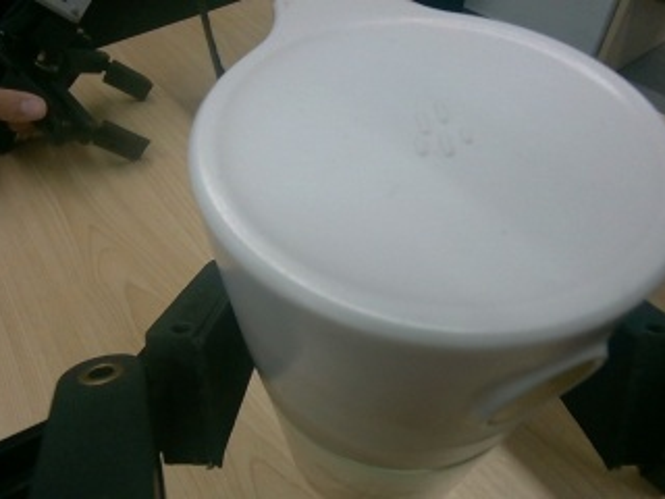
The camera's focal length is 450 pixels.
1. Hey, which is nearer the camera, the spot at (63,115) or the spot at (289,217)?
the spot at (289,217)
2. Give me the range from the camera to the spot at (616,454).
7.4 centimeters
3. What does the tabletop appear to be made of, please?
It appears to be made of light wood or a wood-look laminate.
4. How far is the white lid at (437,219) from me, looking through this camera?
5.7 centimeters
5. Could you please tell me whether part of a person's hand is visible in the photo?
Yes, at the left edge.
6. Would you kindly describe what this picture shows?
A smooth white container with a round top is held between the dark jaws of a gripper above a wood-grain table, with another dark gripper-like device and part of a hand in the background.
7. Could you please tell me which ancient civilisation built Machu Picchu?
Machu Picchu was built by the Inca civilisation.
